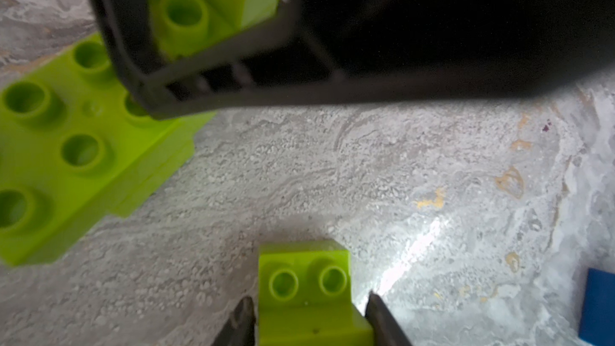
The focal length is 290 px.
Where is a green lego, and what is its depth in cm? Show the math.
Pixel: (315, 336)
Edges: (258, 322), (367, 321)
Apparent span = √((367 − 258)² + (322 − 321)²) = 109 px
Actual span ≈ 3.1 cm
Distance = focal length × actual span ÷ apparent span = 290 × 3.1 ÷ 109 = 8.2 cm
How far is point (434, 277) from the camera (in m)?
0.12
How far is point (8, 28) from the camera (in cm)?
10.6
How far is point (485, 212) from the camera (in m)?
0.13
